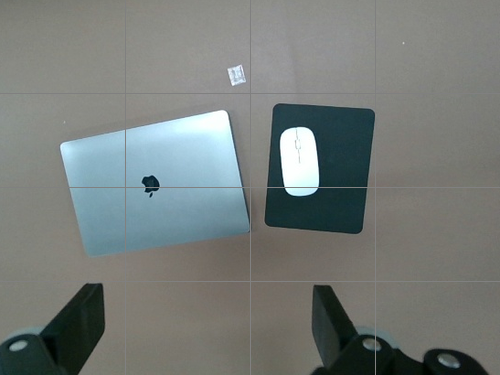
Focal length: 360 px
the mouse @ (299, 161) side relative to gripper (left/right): right
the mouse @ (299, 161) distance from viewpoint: 0.573 m
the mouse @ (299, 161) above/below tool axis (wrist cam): up by 0.023 m
